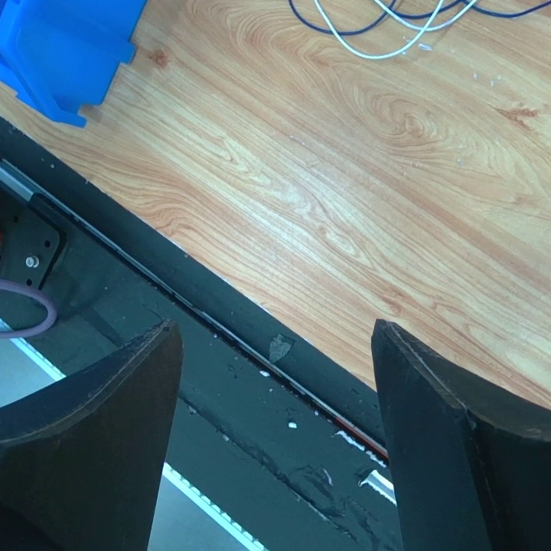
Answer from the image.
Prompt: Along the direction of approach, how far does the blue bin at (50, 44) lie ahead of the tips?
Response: 23.6 cm.

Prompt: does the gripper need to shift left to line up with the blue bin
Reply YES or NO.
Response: YES.

